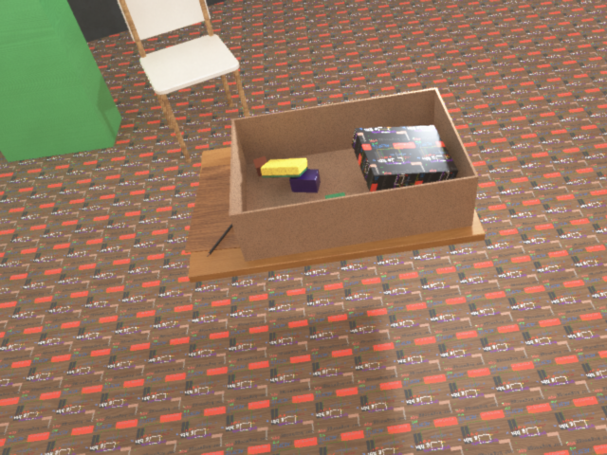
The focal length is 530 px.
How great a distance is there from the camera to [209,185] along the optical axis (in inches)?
64.31

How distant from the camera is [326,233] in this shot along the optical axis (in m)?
1.35

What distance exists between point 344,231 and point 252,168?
17.60 inches

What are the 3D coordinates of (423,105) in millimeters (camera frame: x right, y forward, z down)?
(355, 1561, -361)

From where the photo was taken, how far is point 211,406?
195.1cm

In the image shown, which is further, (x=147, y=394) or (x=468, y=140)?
(x=468, y=140)

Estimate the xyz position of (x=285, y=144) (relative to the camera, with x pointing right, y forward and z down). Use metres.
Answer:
(-0.055, 1.628, -0.252)

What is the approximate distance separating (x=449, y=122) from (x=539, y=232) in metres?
1.10

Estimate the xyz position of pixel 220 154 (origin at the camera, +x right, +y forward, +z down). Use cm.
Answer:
(-26.6, 173.9, -23.7)

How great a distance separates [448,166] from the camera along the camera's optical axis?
1.34 m

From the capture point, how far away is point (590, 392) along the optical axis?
5.785 feet

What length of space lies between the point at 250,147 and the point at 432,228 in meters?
0.61

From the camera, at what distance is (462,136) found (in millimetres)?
2796

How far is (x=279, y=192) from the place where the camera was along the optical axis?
1561 mm

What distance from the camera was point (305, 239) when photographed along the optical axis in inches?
53.42

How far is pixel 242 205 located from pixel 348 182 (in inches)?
12.47

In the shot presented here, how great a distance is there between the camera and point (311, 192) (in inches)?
60.66

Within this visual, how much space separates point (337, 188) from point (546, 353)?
1031mm

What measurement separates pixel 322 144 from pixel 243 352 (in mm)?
911
